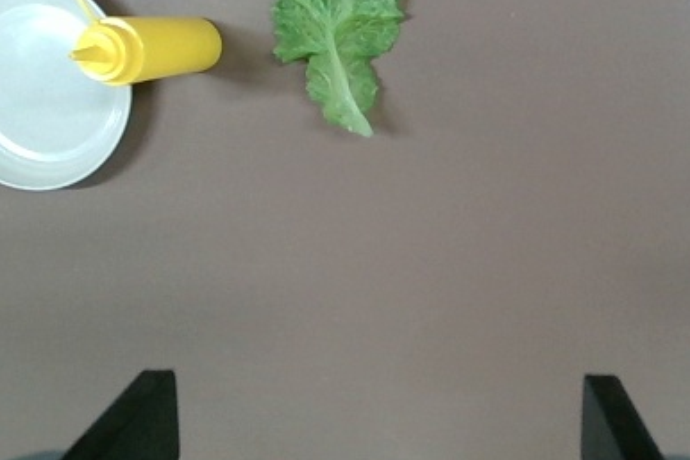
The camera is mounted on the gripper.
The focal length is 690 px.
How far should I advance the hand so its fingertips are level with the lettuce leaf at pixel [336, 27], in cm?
Estimated 42.5 centimetres.

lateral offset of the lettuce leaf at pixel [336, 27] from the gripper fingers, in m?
Looks like 0.064 metres to the left.

